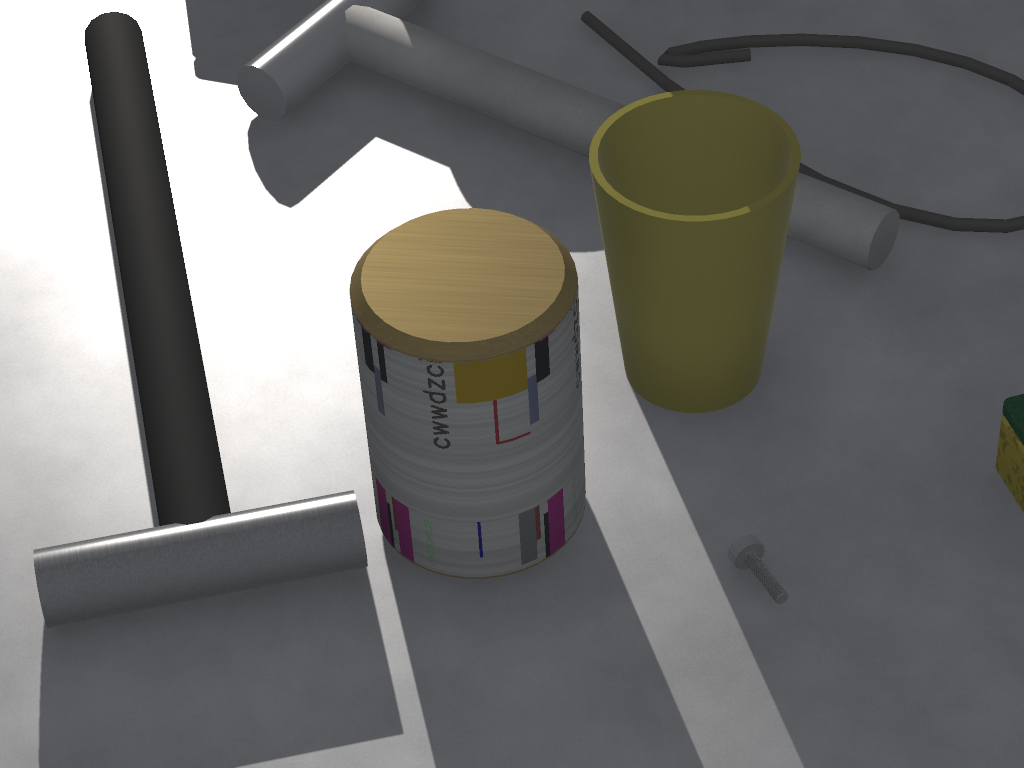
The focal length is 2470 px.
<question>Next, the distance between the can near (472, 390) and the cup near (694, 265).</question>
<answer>About 4.1 inches.</answer>
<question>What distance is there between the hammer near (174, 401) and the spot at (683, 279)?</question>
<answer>About 7.4 inches.</answer>
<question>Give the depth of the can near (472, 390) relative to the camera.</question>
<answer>About 30.7 inches.</answer>
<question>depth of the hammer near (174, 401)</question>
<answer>About 34.7 inches.</answer>
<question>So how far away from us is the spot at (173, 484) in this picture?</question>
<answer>About 33.6 inches.</answer>
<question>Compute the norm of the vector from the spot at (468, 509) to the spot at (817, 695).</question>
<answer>About 5.1 inches.</answer>
